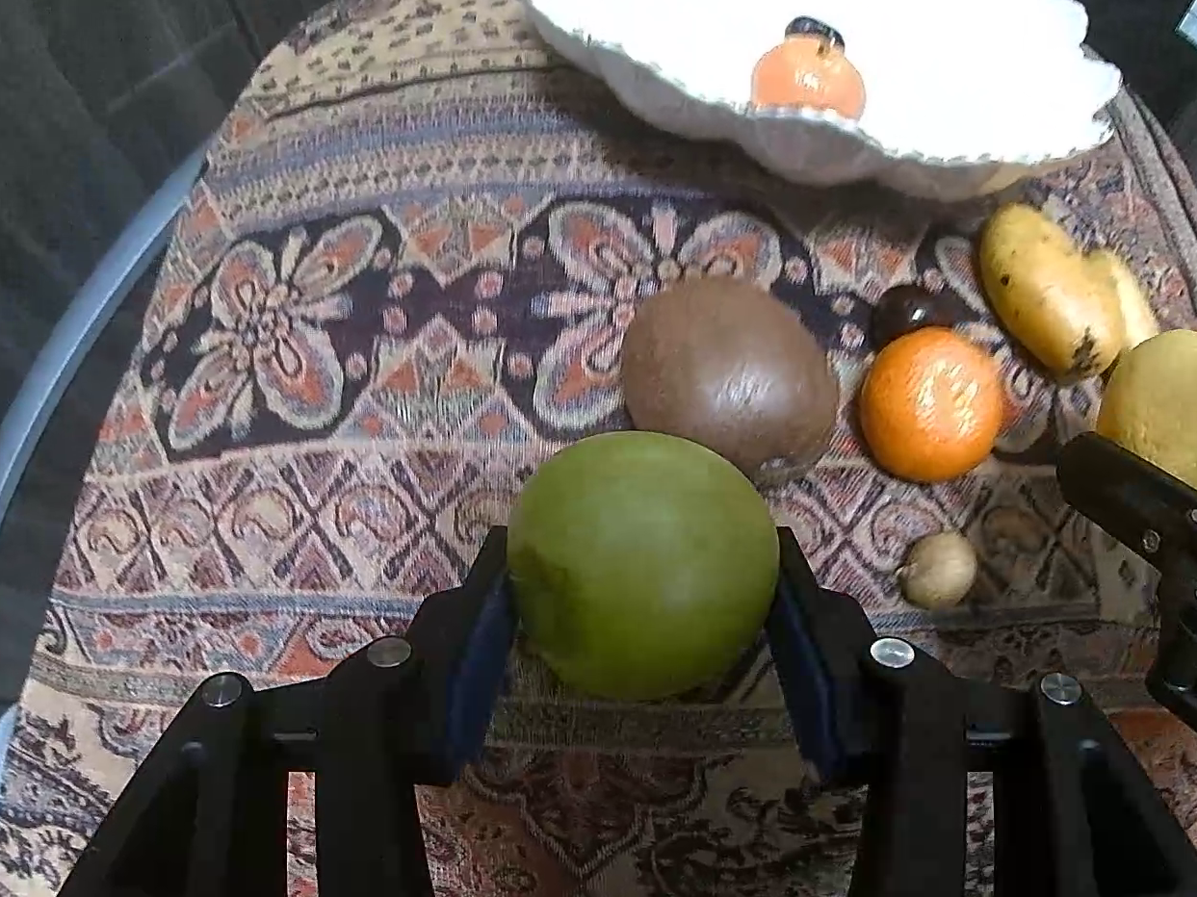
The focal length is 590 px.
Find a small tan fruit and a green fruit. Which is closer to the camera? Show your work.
Small tan fruit: at (1055, 303), depth ≈ 16.7 cm
Green fruit: at (643, 551), depth ≈ 8.3 cm
Comparison: 8.3 < 16.7
Answer: green fruit
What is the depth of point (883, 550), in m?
0.16
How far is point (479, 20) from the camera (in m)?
0.27
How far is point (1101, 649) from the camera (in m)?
0.15
